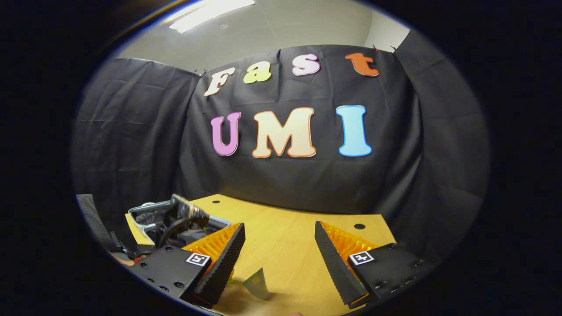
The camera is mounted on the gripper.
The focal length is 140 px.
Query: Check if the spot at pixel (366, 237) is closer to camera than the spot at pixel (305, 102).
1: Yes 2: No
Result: 1
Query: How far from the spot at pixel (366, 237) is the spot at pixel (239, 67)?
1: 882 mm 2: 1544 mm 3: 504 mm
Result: 2
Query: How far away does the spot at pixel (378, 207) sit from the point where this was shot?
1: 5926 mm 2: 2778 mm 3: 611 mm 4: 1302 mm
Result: 3
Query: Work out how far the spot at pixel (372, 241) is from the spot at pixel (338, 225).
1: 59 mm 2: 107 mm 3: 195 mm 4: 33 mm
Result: 3
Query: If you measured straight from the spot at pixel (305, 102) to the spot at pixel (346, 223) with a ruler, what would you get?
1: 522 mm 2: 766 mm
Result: 2
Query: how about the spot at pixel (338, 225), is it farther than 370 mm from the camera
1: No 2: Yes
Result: 2
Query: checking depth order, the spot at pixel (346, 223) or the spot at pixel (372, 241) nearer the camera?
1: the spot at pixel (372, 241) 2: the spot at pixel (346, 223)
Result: 1
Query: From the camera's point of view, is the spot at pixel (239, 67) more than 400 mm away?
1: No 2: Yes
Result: 2
